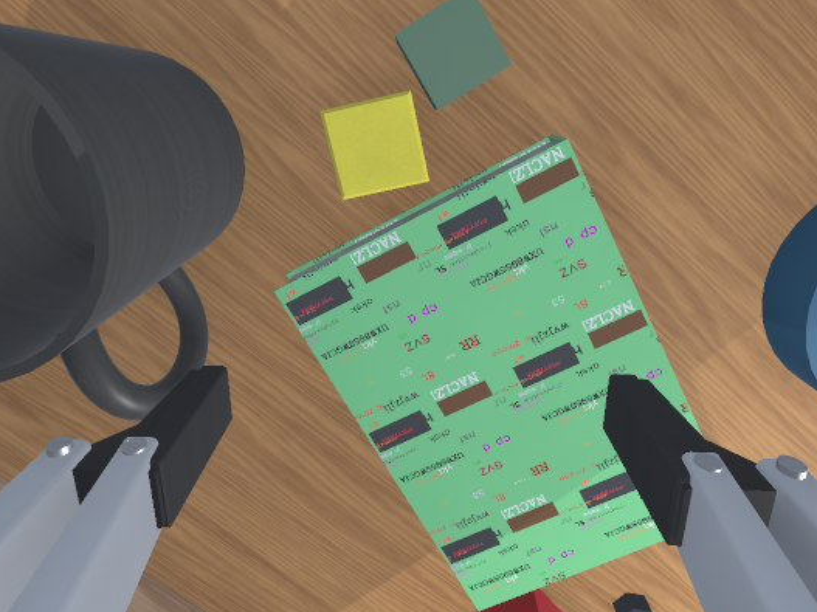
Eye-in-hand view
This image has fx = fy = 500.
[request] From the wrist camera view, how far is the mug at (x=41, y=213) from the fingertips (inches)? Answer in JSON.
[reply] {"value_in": 6.5}
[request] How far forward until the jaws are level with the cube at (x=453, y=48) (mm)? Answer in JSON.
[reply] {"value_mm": 58}
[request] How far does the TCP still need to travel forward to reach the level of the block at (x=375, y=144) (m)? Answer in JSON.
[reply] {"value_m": 0.054}
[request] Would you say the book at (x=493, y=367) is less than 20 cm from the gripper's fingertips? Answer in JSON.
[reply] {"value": true}
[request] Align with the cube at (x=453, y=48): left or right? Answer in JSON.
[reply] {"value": "right"}
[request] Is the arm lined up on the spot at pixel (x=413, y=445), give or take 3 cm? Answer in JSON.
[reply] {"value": false}
